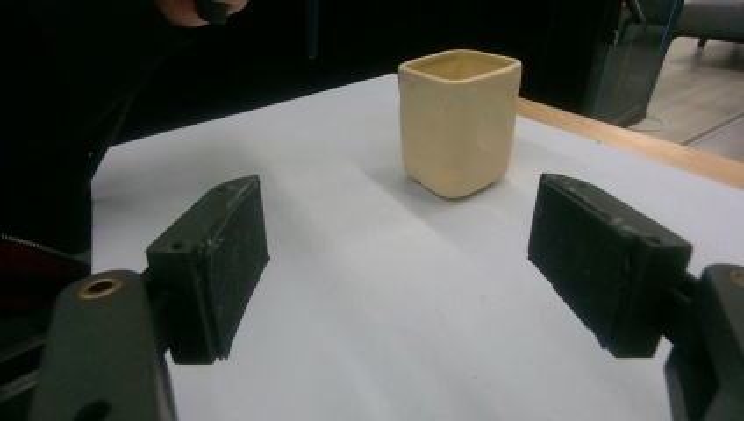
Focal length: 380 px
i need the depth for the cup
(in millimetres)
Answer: Approximately 281 mm.
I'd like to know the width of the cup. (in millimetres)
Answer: About 98 mm across.
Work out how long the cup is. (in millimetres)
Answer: Best guess, 142 mm.
